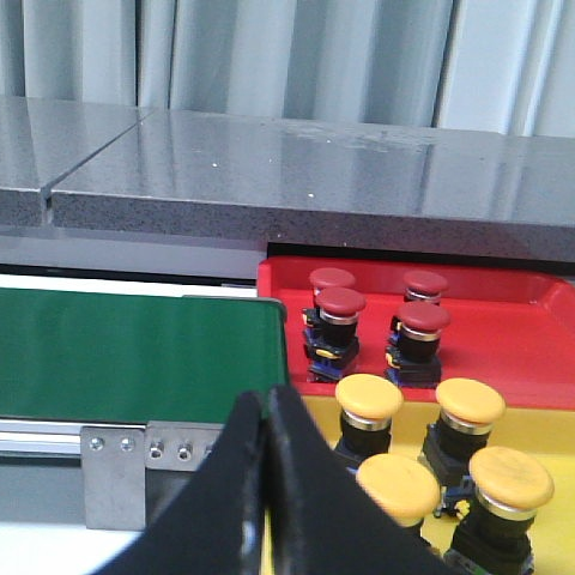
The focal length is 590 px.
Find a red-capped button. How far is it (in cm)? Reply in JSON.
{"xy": [421, 316], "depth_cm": 42.2}
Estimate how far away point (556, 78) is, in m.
1.145
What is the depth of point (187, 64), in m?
1.172
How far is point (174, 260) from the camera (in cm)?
62.8
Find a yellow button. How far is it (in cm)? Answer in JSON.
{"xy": [368, 395], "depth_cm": 32.8}
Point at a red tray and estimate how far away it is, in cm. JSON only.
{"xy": [525, 334], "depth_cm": 56.7}
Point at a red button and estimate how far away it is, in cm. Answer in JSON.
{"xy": [424, 282], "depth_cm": 47.9}
